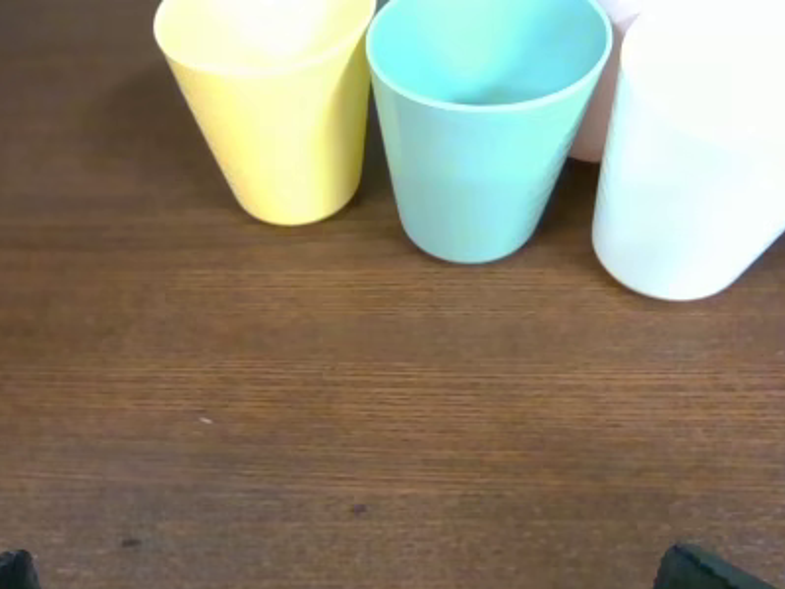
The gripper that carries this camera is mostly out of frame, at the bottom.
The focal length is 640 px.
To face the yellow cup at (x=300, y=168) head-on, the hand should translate 2 centimetres left and 3 centimetres up.
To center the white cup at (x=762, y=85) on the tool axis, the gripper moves 12 centimetres right and 6 centimetres up.
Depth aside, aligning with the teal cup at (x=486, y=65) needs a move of 5 centimetres right and 6 centimetres up.
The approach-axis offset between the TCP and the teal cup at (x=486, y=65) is 20 centimetres.
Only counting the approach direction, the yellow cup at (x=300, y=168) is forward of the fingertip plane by 18 centimetres.
